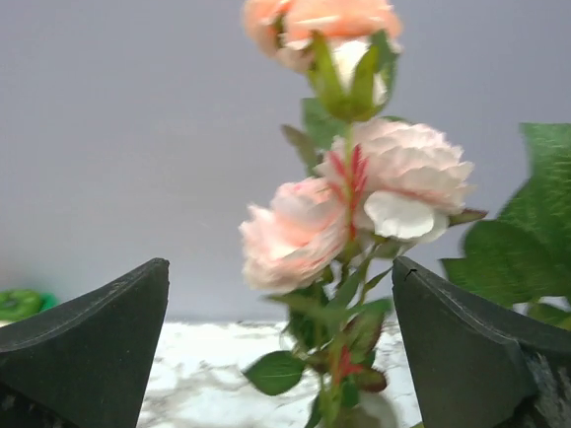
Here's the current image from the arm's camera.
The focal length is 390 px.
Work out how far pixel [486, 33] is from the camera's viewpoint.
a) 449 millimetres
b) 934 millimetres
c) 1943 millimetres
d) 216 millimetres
a
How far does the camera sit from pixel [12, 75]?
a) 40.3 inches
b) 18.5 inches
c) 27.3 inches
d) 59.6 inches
b
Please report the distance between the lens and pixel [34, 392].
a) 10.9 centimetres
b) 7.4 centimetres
b
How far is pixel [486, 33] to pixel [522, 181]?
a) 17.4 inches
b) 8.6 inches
b
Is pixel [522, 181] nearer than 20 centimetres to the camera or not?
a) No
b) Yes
a
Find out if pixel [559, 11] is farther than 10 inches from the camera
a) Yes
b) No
a
